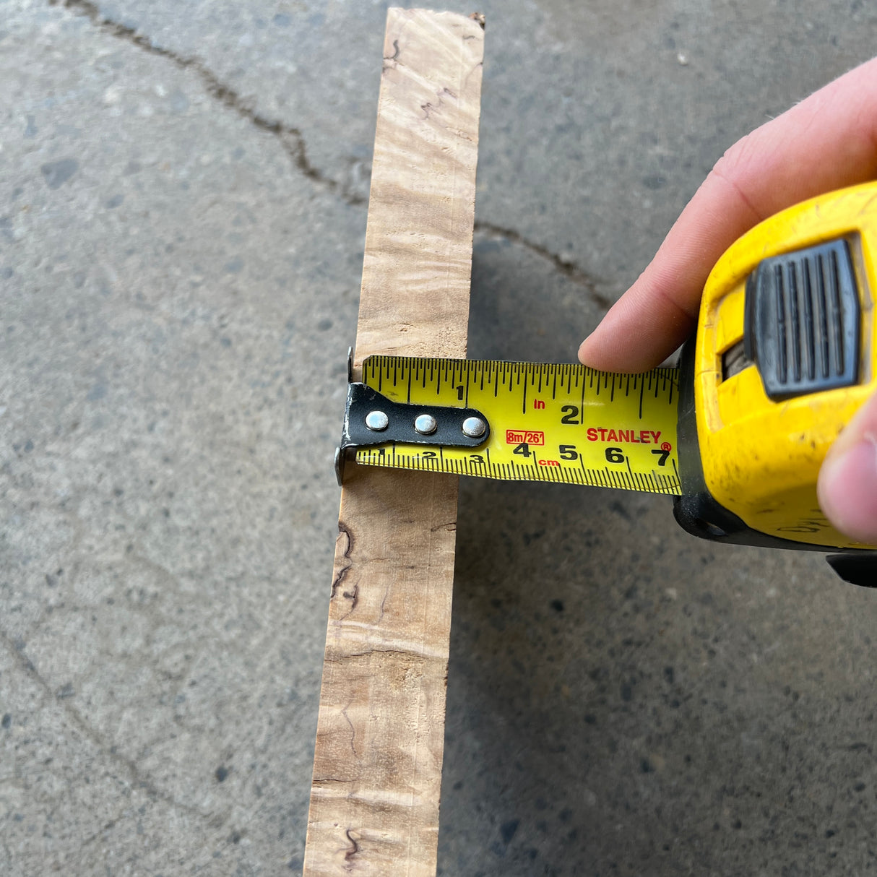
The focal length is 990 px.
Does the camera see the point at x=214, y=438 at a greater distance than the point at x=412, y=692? Yes
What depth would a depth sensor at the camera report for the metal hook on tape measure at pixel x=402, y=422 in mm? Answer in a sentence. The estimated depth of the metal hook on tape measure at pixel x=402, y=422 from the camera is 213 millimetres.
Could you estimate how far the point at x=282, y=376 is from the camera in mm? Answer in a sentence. The point at x=282, y=376 sits 312 millimetres from the camera.
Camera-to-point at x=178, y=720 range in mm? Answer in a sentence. The scene depth at the point at x=178, y=720 is 283 millimetres.
